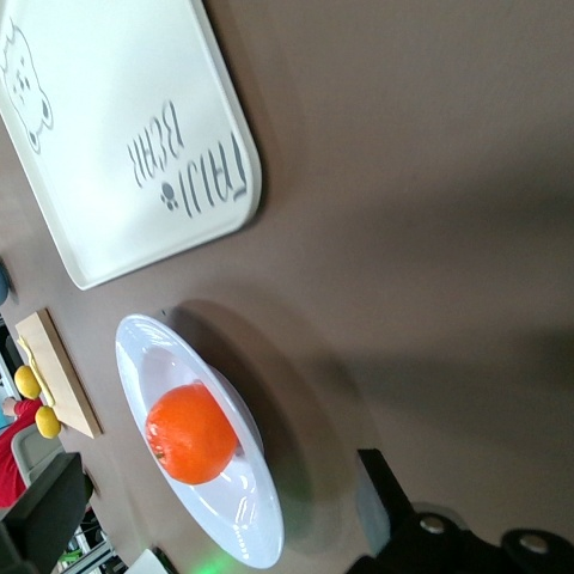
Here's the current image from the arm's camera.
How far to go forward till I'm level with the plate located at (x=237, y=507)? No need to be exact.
About 20 cm.

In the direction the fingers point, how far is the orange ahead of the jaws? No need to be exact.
About 15 cm.

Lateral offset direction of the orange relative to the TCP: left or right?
Left.

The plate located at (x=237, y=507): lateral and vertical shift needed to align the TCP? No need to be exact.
Right: 0 cm, down: 15 cm.

